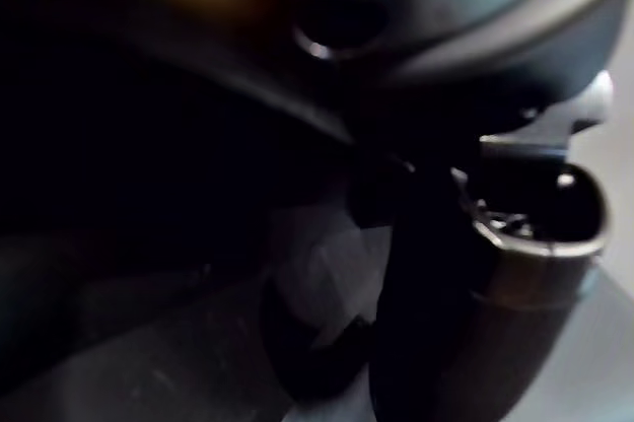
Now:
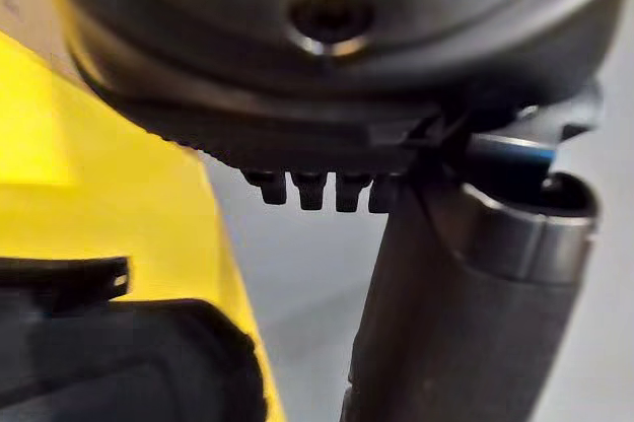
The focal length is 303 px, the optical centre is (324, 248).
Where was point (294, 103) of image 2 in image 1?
moved
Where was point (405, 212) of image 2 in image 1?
on the gripper
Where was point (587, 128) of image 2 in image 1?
on the gripper
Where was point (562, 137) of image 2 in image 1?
on the gripper
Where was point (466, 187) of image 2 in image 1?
on the gripper
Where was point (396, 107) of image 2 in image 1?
on the gripper
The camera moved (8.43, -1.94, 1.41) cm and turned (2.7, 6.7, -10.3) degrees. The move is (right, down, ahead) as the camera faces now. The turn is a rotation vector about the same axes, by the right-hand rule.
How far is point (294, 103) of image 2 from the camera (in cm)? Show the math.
Same point in image 1: it moved, so can't triangulate
Depth by eye: about 4.9 cm
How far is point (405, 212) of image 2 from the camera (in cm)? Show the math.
Same point in image 1: it moves with the camera, so can't triangulate
Depth by eye: about 6.2 cm
